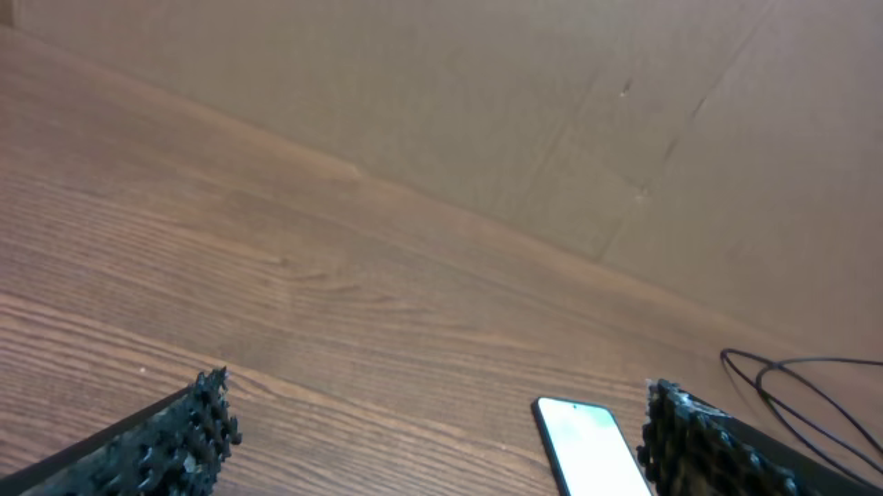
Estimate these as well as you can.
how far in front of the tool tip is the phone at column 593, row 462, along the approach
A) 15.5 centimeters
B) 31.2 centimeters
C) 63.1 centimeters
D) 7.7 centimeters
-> A
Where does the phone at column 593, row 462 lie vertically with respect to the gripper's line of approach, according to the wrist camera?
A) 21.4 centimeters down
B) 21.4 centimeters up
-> A
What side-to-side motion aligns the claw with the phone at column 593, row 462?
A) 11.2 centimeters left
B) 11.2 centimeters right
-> B
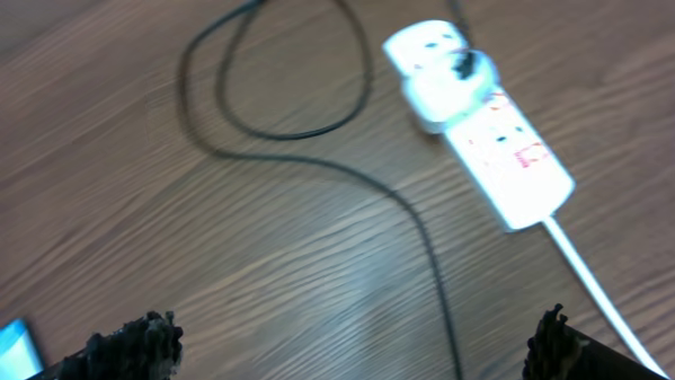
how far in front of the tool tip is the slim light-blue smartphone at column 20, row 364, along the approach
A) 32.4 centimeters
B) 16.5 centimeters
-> B
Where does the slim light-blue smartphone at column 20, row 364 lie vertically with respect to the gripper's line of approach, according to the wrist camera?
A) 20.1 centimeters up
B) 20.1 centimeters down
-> B
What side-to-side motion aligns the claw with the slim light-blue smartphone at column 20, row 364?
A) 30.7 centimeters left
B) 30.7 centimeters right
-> A
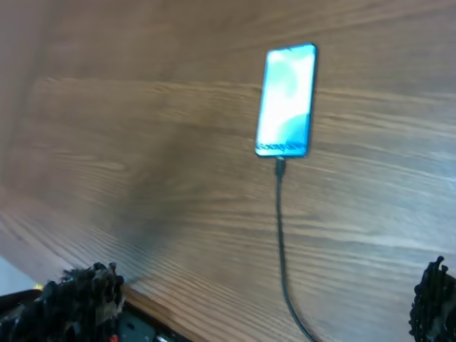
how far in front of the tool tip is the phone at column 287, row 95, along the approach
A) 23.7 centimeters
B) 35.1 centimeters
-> B
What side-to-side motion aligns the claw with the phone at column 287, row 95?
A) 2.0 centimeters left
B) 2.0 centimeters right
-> B
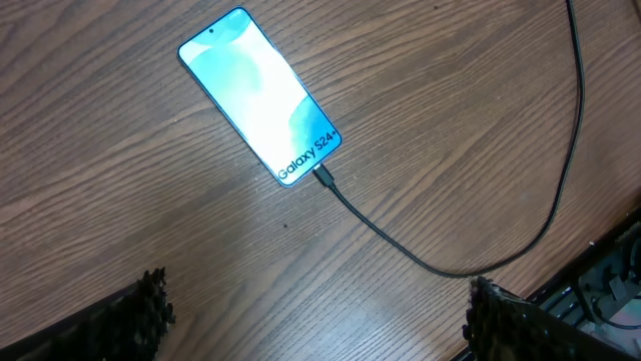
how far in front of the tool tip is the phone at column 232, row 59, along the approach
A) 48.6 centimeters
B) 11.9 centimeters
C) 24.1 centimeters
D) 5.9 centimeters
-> C
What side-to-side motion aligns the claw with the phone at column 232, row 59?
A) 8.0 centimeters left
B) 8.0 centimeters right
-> A
